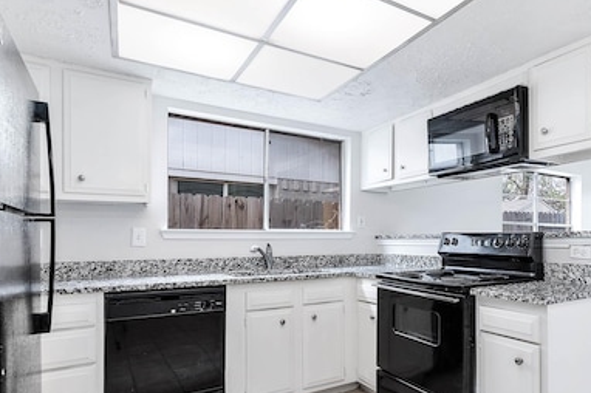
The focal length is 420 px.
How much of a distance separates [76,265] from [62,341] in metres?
0.69

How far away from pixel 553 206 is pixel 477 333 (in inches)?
181

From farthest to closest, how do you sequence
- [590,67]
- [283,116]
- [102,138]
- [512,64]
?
[283,116] > [102,138] > [512,64] > [590,67]

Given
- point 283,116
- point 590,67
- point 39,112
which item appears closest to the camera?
point 39,112

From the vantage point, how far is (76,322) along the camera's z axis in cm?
243

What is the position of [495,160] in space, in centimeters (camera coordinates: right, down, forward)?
(124, -23, 246)

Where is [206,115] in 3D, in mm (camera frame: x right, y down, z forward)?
(-647, -612, 3544)

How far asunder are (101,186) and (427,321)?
2.13 metres

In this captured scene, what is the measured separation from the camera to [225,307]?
2721 millimetres

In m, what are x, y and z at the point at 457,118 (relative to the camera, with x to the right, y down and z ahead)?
(1.13, -0.54, 2.82)

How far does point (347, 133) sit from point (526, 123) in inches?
75.9

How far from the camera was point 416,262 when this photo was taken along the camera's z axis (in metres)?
3.43

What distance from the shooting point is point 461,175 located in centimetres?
293

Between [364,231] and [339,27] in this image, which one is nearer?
[339,27]

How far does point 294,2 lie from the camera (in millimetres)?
1959

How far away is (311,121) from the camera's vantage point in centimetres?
382

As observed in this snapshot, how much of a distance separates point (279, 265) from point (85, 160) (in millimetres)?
1515

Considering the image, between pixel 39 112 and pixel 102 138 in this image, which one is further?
pixel 102 138

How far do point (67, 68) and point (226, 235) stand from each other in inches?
56.5

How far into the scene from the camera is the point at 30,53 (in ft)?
9.09

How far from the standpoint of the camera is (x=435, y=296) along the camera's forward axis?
2148 mm

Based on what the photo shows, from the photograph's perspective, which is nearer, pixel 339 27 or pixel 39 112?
pixel 39 112

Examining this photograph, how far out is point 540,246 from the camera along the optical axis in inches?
88.1
